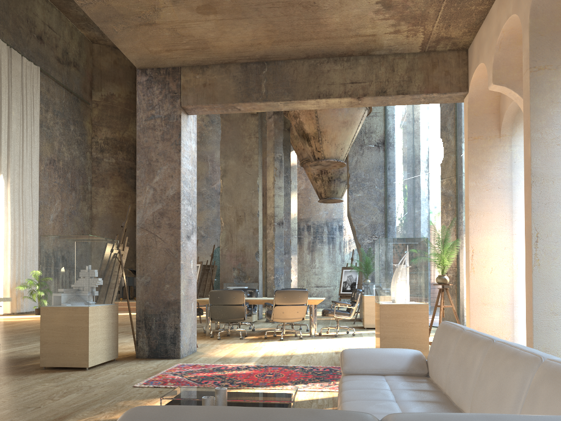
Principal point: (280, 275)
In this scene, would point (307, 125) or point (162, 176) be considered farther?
point (307, 125)

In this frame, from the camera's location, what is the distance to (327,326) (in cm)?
1113

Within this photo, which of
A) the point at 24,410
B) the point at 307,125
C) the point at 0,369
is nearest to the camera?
the point at 24,410

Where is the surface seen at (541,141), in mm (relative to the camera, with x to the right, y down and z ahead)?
(2176, -1116, 4013)

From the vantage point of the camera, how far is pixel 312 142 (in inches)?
414

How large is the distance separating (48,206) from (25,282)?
10.4 ft

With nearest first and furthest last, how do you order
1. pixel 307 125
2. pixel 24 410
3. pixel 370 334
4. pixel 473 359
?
pixel 473 359 → pixel 24 410 → pixel 370 334 → pixel 307 125

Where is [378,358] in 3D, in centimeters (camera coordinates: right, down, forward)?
(66, 56, 324)

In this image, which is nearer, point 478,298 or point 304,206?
point 478,298

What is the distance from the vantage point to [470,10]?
508 cm

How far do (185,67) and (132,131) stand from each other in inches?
676

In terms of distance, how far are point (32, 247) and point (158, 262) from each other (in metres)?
12.4

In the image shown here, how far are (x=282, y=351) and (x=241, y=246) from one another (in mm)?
6654

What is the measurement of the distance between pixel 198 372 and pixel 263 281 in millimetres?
15586

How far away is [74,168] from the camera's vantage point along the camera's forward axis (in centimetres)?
1957

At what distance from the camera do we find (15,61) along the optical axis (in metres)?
15.8

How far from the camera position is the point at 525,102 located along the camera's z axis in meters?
4.13

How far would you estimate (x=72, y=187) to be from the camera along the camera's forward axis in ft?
63.8

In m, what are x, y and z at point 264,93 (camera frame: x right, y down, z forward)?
(-0.21, -2.35, 6.22)

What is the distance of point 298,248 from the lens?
773 inches

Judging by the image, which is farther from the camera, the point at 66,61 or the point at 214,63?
the point at 66,61

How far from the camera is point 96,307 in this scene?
5656 millimetres

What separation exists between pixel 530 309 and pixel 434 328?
6639mm
